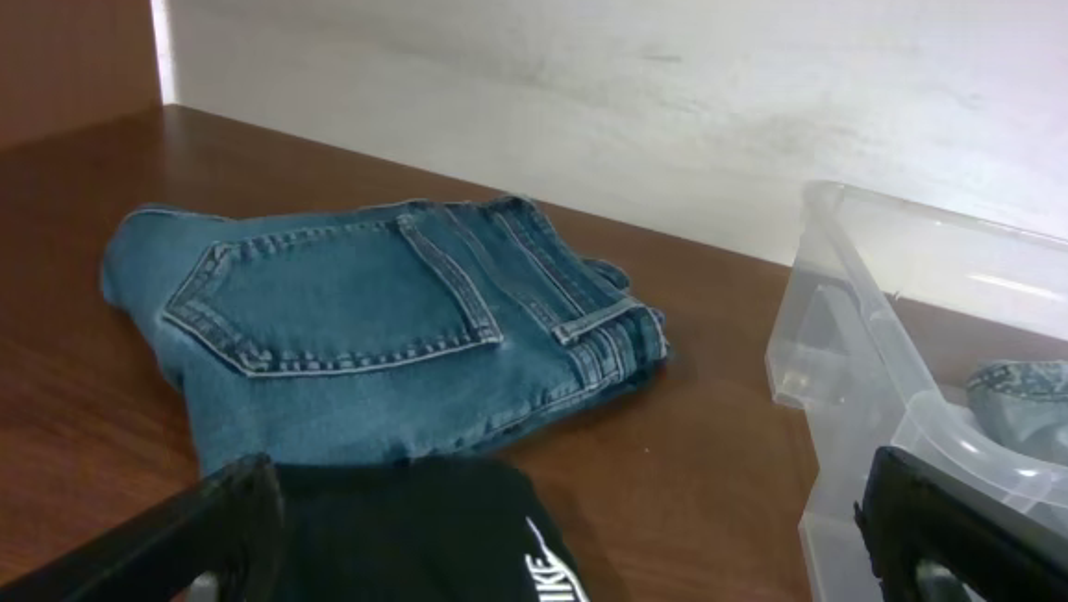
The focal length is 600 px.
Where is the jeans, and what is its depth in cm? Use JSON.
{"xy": [382, 334], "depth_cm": 31.2}
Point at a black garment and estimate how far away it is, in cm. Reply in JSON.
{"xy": [415, 534], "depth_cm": 24.2}
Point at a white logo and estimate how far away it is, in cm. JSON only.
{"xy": [554, 575], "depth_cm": 23.8}
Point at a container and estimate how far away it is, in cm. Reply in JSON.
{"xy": [933, 289], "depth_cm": 42.5}
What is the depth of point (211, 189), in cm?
52.3
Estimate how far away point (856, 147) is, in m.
0.56
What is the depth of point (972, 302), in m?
0.43
